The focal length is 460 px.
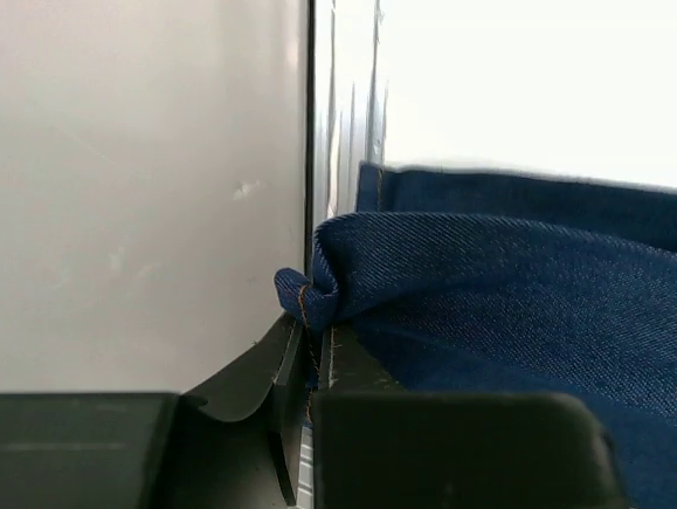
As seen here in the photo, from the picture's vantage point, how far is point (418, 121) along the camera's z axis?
0.221 meters

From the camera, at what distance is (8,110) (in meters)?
0.305

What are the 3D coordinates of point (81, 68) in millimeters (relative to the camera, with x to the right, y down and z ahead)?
(-164, -119, 292)

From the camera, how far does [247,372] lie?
0.090m

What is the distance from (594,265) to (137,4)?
0.893ft

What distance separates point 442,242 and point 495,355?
6.3 cm

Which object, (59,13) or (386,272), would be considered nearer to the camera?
(386,272)

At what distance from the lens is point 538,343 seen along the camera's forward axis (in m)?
0.178

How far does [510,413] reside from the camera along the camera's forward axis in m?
0.033

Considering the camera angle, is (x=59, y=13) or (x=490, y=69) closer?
(x=490, y=69)

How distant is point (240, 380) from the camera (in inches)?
3.38

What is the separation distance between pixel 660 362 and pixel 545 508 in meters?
0.189

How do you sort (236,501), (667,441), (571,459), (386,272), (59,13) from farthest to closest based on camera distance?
1. (59,13)
2. (667,441)
3. (386,272)
4. (236,501)
5. (571,459)

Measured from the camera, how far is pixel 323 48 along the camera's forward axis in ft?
0.765

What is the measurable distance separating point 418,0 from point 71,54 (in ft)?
0.726

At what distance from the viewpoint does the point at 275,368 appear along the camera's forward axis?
93 millimetres

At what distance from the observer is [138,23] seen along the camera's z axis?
10.51 inches

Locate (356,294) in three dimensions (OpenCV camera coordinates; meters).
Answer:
(0.006, 0.013, 0.147)

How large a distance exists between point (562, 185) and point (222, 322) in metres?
0.202

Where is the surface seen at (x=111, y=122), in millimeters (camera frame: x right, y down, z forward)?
(-149, -87, 300)

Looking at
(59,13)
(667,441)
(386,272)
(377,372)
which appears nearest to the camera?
(377,372)

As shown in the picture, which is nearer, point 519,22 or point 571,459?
point 571,459
